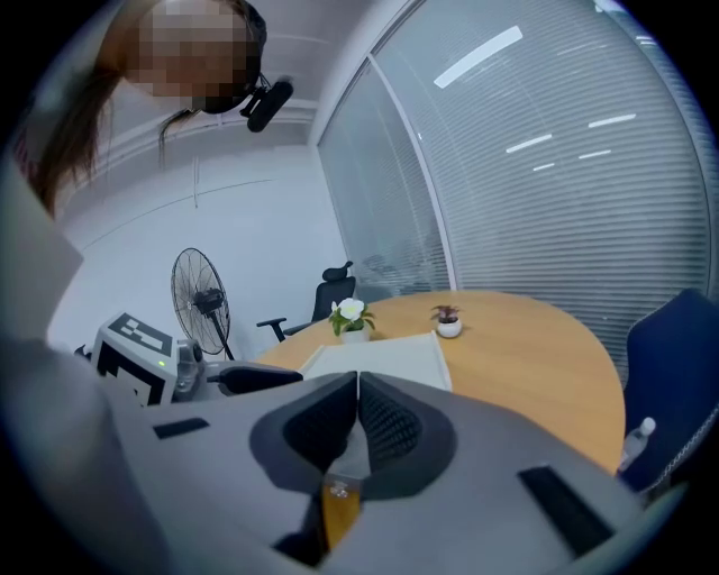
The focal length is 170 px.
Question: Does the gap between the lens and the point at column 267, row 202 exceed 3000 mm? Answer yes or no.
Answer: No.

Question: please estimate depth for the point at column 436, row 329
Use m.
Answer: Approximately 0.465 m.

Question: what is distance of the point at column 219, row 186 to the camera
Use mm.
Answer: Approximately 1303 mm.

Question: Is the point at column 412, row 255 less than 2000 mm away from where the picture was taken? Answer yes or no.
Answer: Yes.

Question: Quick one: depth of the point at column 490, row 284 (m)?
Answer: Approximately 0.652 m.

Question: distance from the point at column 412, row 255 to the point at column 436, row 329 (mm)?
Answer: Approximately 632 mm.

